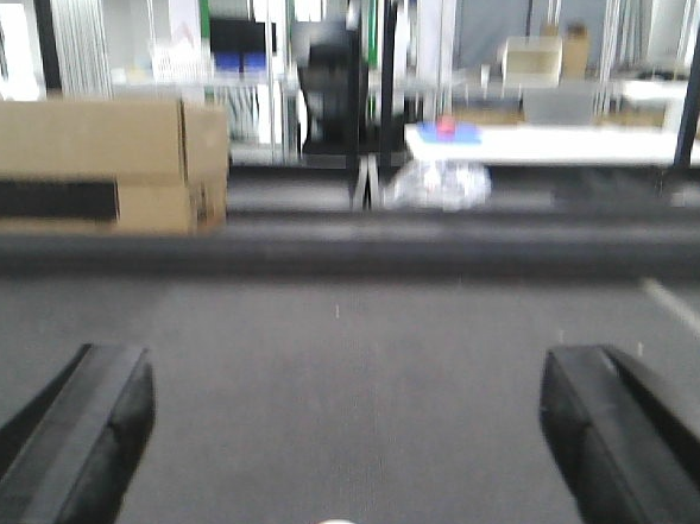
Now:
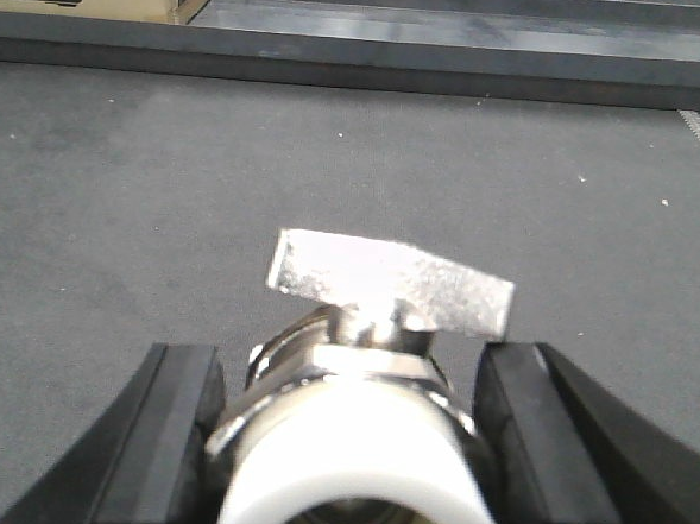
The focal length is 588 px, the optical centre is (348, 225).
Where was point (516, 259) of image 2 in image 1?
[506, 397]
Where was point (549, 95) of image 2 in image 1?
[520, 273]
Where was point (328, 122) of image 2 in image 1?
[326, 303]
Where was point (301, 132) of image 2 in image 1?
[301, 311]
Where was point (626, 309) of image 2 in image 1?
hidden
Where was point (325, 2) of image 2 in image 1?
[320, 221]
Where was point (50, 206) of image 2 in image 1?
hidden
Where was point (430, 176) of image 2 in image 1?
[420, 337]
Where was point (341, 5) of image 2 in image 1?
[334, 222]
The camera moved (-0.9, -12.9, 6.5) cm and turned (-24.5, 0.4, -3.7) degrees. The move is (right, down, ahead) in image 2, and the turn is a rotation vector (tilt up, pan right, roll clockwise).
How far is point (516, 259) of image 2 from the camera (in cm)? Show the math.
Same point in image 1: (506, 397)
Lens distortion: small
With the camera's turn undone = (506, 397) rotated by (24.5, -0.4, 3.7) degrees = (493, 150)
Disparity in y = 150 - 259 = -109 px
Pixels from centre = 150 - 225 = -75 px
Depth = (focal length * move down - pixels from centre * move ahead) / disparity = (588 * (-12.9) - (-75) * 6.5) / (-109) = (-7585.2 - (-487.5)) / (-109) = -7097.7 / (-109) = 65.1 cm
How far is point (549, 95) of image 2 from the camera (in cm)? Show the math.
Same point in image 1: (520, 273)
Lens distortion: small
With the camera's turn undone = (520, 273) rotated by (24.5, -0.4, 3.7) degrees = (530, 25)
Disparity in y = 25 - 95 = -70 px
Pixels from centre = 25 - 225 = -200 px
Depth = (focal length * move down - pixels from centre * move ahead) / disparity = (588 * (-12.9) - (-200) * 6.5) / (-70) = (-7585.2 - (-1300)) / (-70) = -6285.2 / (-70) = 89.8 cm
